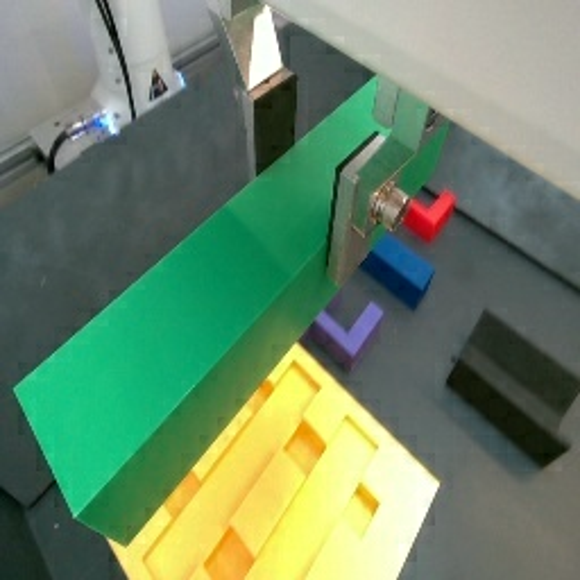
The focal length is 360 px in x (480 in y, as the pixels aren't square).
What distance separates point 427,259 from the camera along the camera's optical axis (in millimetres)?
541

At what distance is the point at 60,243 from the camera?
38.4cm

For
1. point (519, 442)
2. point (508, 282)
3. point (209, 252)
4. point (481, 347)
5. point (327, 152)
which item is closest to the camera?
point (209, 252)

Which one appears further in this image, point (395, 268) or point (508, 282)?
point (508, 282)

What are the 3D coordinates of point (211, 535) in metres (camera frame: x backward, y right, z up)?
(-0.324, -0.066, -0.168)

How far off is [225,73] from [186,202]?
14.9cm

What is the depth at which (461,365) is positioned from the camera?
16.09 inches

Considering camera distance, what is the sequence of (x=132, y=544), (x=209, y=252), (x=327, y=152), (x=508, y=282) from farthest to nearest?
1. (x=508, y=282)
2. (x=132, y=544)
3. (x=327, y=152)
4. (x=209, y=252)

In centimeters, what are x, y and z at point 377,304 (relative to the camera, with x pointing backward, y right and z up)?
(-50.2, 13.3, -1.3)

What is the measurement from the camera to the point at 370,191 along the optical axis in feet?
0.390

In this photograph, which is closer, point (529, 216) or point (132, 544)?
point (132, 544)

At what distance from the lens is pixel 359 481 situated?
34.5 centimetres

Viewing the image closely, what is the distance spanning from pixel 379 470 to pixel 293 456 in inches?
3.44

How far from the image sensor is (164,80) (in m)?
0.565

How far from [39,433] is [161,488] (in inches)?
1.68

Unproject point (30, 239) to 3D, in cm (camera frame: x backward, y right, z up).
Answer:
(-36.8, -26.5, 4.2)

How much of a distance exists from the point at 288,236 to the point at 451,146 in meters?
0.550

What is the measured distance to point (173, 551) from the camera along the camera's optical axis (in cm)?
31.8

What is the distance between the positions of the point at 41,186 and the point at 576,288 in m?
0.703

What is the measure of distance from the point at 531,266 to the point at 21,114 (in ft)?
2.992

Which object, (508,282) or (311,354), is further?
(508,282)

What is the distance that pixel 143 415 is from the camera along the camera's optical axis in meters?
0.110

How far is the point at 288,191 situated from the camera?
0.518 ft
